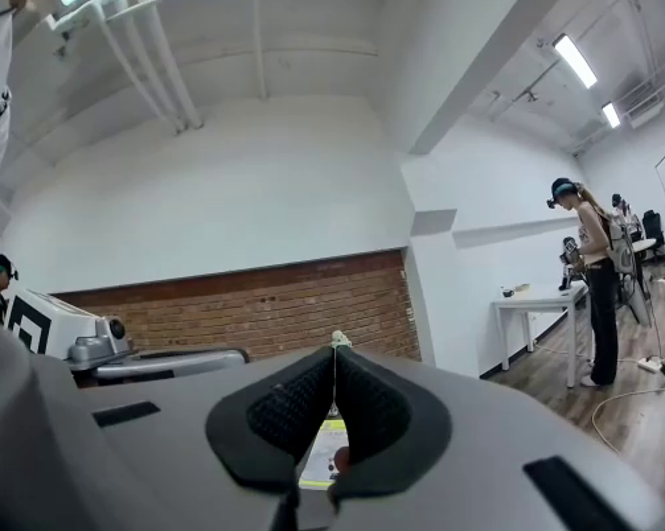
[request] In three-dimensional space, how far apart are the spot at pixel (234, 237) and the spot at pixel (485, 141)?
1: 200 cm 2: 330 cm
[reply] 2
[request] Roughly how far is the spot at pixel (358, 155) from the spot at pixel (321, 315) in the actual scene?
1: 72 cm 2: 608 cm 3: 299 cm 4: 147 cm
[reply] 4
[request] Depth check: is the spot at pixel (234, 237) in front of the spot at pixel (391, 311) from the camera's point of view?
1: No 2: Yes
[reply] 2
